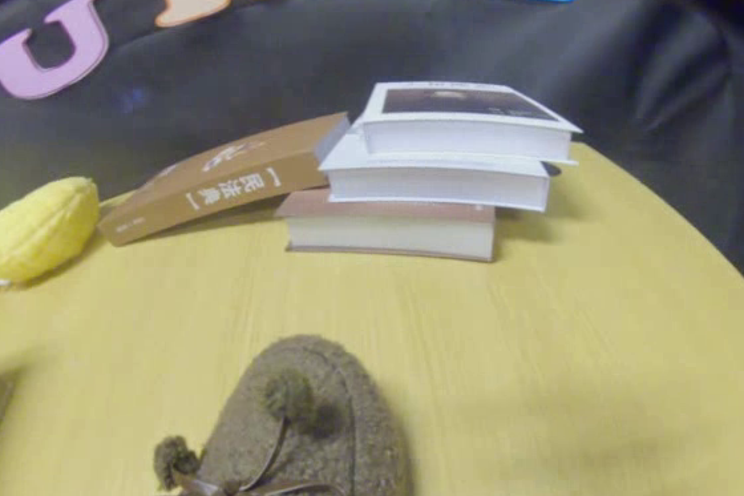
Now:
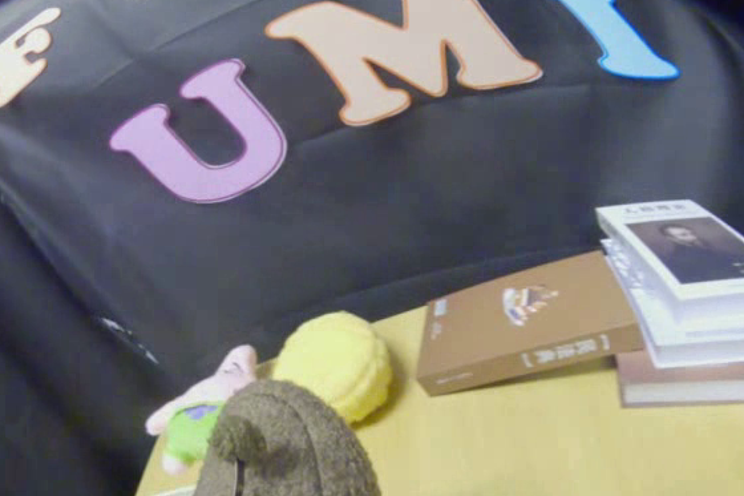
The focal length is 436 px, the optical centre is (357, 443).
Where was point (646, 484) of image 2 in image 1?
[253, 331]
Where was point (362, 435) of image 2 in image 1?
[45, 292]
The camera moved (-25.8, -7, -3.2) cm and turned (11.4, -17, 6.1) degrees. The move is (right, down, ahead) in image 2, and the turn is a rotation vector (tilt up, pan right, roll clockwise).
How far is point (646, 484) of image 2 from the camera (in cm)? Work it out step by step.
Same point in image 1: (253, 331)
Lens distortion: too large to triangulate
Estimated depth: about 34.2 cm
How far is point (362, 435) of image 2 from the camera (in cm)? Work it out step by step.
Same point in image 1: (45, 292)
Lens distortion: too large to triangulate
Estimated depth: about 54.8 cm
